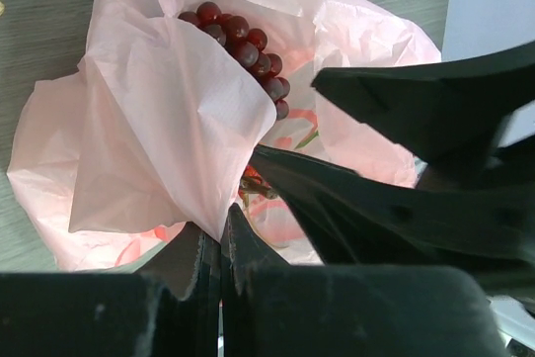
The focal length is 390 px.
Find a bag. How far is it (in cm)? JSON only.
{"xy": [133, 145], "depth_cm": 14.5}
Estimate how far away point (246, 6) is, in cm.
29.4
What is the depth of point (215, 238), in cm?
10.7
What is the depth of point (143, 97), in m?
0.15
